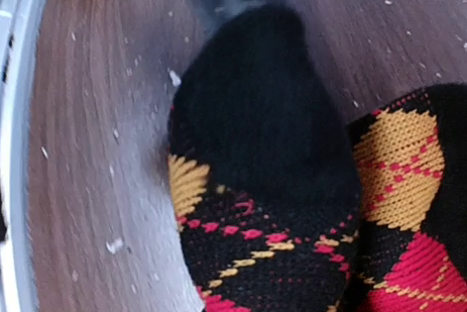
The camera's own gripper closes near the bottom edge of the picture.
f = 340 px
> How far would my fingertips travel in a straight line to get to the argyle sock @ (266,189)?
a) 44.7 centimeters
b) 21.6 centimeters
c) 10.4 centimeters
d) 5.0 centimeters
d
